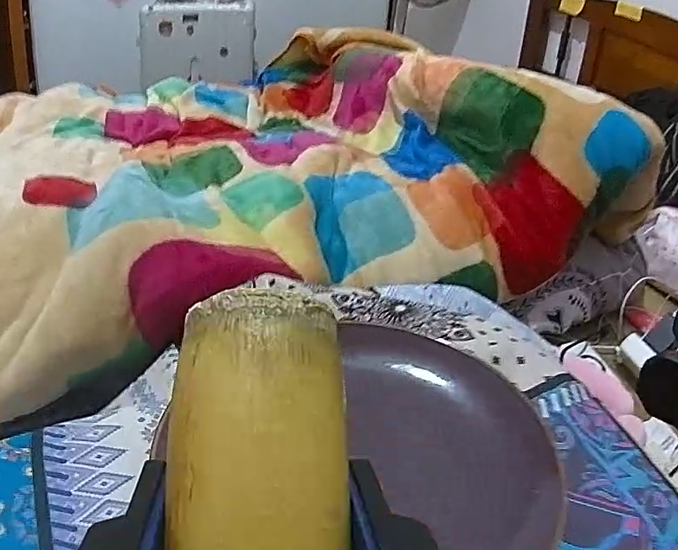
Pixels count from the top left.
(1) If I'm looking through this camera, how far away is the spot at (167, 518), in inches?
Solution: 3.5 inches
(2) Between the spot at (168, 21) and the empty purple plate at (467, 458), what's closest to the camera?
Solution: The empty purple plate at (467, 458)
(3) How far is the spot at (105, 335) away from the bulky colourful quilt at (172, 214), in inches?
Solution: 5.2 inches
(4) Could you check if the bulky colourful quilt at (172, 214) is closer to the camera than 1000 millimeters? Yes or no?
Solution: Yes
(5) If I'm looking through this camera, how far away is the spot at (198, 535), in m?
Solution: 0.082 meters
